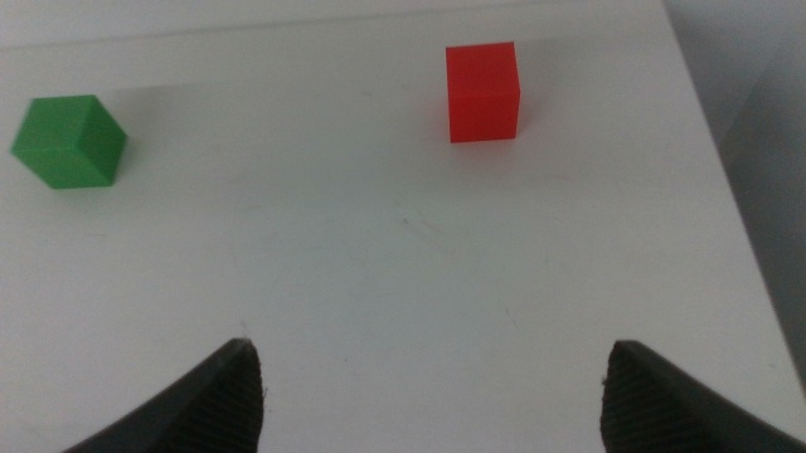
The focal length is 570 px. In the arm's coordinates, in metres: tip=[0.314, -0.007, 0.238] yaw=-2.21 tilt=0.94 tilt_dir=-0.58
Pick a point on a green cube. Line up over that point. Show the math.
Green cube: pixel (71, 137)
Going straight down, the gripper lands: below the image
Offset right in the image: about -0.262 m
Offset up in the image: about 0.245 m
Image right, in the arm's axes = (cos(yaw), sin(yaw)) = (cos(-2.21), sin(-2.21)) = (-0.597, -0.803)
Image up, in the arm's axes = (-sin(yaw), cos(yaw)) = (0.803, -0.597)
Move = offset right * image right + offset up * image up = -0.262 * (-0.597, -0.803) + 0.245 * (0.803, -0.597) = (0.353, 0.064) m
Target = tip + move = (0.314, -0.007) + (0.353, 0.064) = (0.667, 0.057) m
Length of the move = sqrt(0.353^2 + 0.064^2) = 0.359 m
Lined up before moving (within 0.02 m)? 0.359 >= 0.02, so no
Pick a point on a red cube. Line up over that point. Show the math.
Red cube: pixel (482, 64)
Going straight down, the gripper lands: below the image
Offset right in the image: about 0.038 m
Offset up in the image: about 0.284 m
Image right, in the arm's axes = (cos(yaw), sin(yaw)) = (cos(-2.21), sin(-2.21)) = (-0.597, -0.803)
Image up, in the arm's axes = (-sin(yaw), cos(yaw)) = (0.803, -0.597)
Move = offset right * image right + offset up * image up = 0.038 * (-0.597, -0.803) + 0.284 * (0.803, -0.597) = (0.205, -0.200) m
Target = tip + move = (0.314, -0.007) + (0.205, -0.200) = (0.519, -0.207) m
Length of the move = sqrt(0.205^2 + (-0.200)^2) = 0.286 m
Lined up before moving (within 0.02 m)? 0.286 >= 0.02, so no
